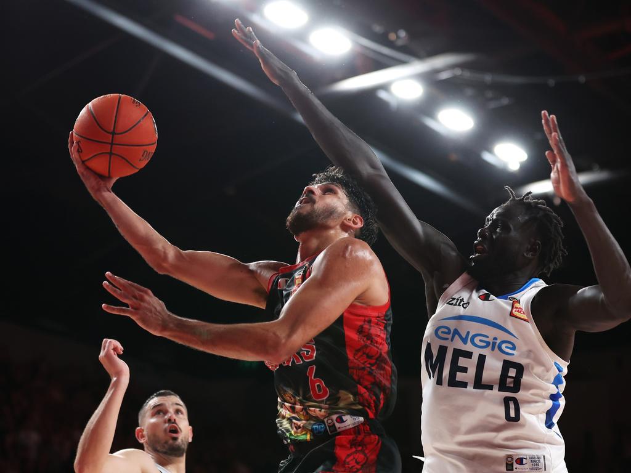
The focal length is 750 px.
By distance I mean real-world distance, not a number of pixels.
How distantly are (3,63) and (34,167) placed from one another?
1.90m

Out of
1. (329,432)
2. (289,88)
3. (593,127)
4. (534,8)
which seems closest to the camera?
(329,432)

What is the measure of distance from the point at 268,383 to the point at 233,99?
896cm

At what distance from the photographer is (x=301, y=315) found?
8.35ft

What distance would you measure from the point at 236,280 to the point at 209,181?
256 inches

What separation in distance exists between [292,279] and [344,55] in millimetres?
4695

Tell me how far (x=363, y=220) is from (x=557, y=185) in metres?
1.07

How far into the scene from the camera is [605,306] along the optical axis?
9.07 ft

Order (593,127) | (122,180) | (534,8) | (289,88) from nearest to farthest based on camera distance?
(289,88)
(534,8)
(593,127)
(122,180)

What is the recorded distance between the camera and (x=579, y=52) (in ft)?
23.0

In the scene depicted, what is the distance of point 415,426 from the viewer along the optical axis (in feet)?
47.3

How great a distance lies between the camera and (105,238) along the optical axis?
1150 centimetres

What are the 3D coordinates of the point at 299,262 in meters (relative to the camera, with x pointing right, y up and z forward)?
(-0.07, -0.12, 3.38)

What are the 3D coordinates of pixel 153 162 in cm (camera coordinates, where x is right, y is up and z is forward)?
(-205, 93, 943)

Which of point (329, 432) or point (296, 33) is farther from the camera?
point (296, 33)

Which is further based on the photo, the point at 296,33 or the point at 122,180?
the point at 122,180

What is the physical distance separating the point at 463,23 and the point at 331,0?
1260mm

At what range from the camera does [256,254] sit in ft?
40.9

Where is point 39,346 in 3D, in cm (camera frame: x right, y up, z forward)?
(-476, -190, 1288)

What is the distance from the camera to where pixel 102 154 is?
138 inches

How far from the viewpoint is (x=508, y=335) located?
301 cm

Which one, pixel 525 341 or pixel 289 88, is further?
pixel 289 88

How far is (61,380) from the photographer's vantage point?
1190cm
